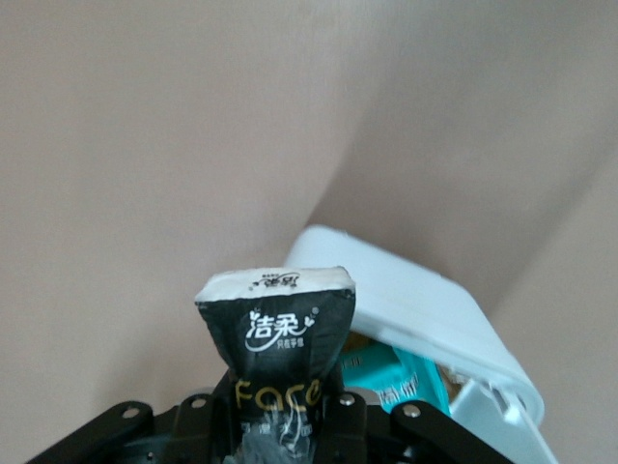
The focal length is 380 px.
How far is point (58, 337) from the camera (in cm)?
34.3
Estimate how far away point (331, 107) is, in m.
0.256
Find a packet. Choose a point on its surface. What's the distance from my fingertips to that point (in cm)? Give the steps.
Where the fingertips would meet: at (286, 369), depth ≈ 16.4 cm
Packet: at (277, 321), depth ≈ 10.5 cm
Forward = object depth - fingertip depth = 10.5 - 16.4 = -5.9 cm
Right of the fingertips ≈ 0.1 cm
Down from the fingertips ≈ -3.5 cm
Total distance = √(forward² + right² + down²) = √((-5.9)² + 0.1² + (-3.5)²) = 6.9 cm
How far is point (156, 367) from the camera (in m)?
0.345
